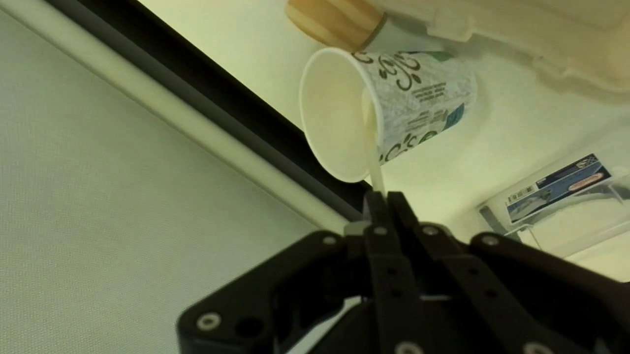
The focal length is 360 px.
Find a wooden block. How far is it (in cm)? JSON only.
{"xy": [335, 21], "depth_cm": 28.7}
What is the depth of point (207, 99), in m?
0.66
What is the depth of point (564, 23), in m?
0.27
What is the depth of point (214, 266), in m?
0.30
